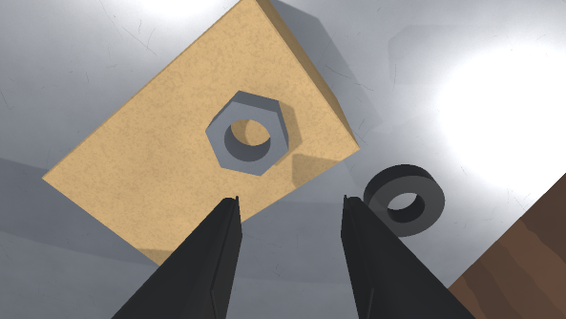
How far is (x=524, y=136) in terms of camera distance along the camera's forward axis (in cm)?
24.1

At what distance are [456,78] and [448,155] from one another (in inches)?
2.54

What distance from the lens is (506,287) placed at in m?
0.485

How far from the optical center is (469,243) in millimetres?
296

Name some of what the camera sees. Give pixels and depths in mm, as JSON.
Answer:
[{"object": "box", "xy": [170, 151], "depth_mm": 154}, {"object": "nut", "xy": [242, 152], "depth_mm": 144}]

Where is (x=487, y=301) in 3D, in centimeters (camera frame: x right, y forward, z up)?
(35.3, 50.7, -24.4)

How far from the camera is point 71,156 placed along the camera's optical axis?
0.157 meters

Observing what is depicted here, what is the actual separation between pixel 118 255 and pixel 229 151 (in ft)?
0.818

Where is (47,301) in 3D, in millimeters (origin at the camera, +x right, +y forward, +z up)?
(-266, 348, -161)

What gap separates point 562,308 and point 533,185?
0.281 m

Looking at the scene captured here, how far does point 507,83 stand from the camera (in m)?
0.222

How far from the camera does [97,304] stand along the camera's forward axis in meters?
0.349

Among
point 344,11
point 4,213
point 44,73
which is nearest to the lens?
point 344,11

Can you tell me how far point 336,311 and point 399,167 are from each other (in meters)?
0.201

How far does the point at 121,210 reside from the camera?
17.3 cm

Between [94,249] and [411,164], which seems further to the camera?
[94,249]

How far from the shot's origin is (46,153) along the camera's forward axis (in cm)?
25.8

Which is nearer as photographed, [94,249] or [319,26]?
[319,26]
